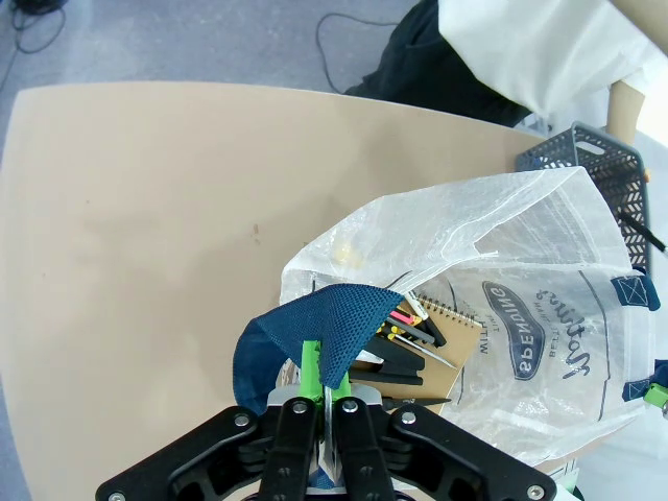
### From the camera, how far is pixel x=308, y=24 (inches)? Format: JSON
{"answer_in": 50}

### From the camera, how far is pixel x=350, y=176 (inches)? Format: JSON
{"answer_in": 17}

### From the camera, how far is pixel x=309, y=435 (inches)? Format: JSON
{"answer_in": 4}

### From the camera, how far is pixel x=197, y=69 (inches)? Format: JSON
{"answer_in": 45}

